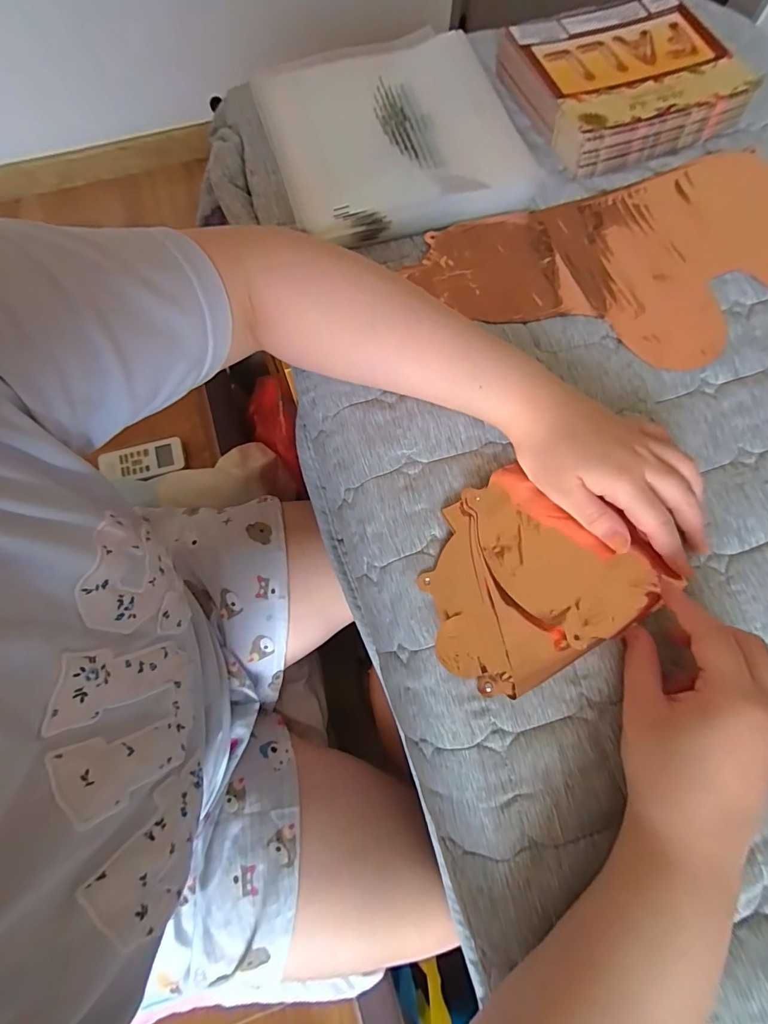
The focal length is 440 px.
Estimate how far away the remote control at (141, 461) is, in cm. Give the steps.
Edge pixels: (101, 472), (184, 452)
Actual span across the line of sight ≈ 13.6 cm
Span in pixels = √((184 - 101)² + (472 - 452)²) = 85 px
Distance = focal length · actual span / span in pixels = 440 · 13.6 / 85 = 70.4 cm
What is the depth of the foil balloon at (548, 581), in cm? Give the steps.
Edge pixels: (471, 679), (632, 528)
Actual span across the line of sight ≈ 15.4 cm
Span in pixels = √((632 - 471)² + (679 - 528)²) = 221 px
Distance = focal length · actual span / span in pixels = 440 · 15.4 / 221 = 30.7 cm
